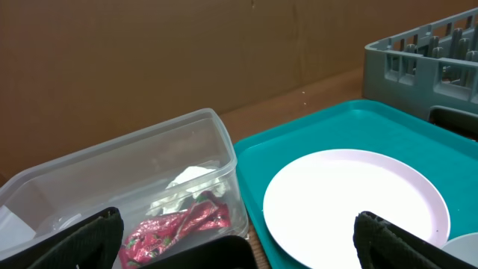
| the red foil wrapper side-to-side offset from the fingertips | left: 0.097 meters |
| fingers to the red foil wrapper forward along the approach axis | 0.139 meters |
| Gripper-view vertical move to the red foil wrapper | down |
